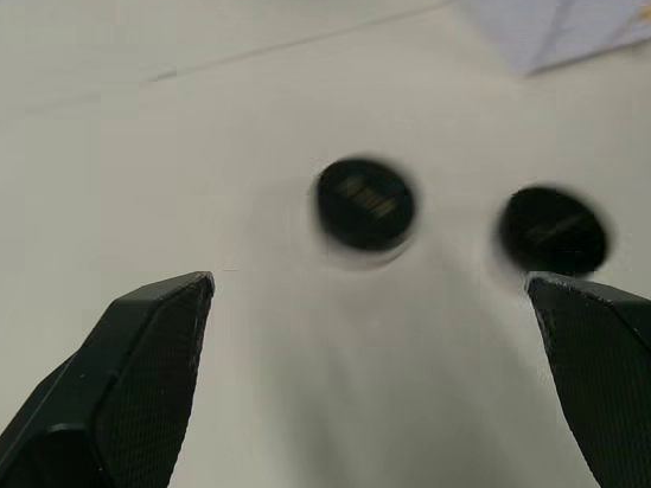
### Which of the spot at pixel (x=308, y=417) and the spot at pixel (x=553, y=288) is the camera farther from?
The spot at pixel (x=308, y=417)

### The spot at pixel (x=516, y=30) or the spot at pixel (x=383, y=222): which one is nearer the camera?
The spot at pixel (x=383, y=222)

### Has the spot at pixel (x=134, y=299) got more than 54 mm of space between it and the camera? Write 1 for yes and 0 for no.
1

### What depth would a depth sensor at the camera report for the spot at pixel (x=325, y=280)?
228 mm

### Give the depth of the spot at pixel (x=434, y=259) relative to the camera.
234 mm

